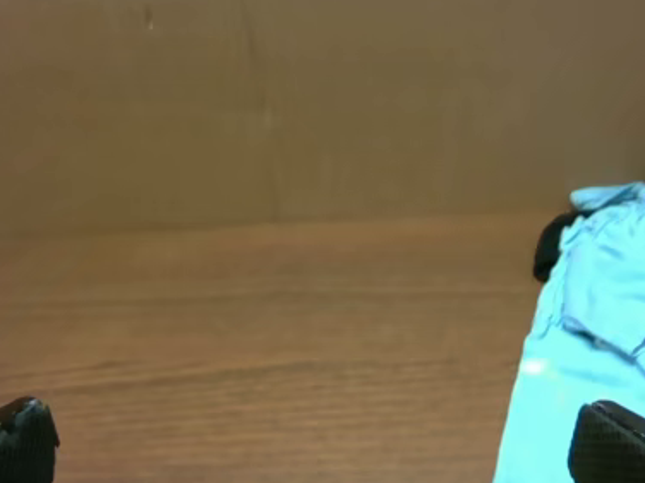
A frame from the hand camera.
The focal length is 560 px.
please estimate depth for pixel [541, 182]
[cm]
60.8 centimeters
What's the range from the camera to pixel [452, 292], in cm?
49.2 centimeters
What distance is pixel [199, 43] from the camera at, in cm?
55.9 centimeters
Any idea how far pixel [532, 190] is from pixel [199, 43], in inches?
15.3 inches
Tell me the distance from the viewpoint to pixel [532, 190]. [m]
0.614 meters
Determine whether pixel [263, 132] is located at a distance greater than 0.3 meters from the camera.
yep
